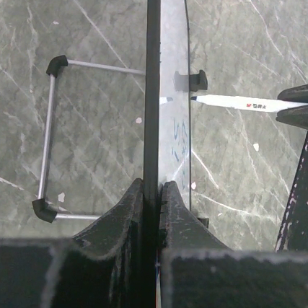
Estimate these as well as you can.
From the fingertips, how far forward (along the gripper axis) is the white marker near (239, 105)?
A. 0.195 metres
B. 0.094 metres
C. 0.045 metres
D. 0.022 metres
B. 0.094 metres

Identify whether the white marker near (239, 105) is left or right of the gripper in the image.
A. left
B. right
B. right

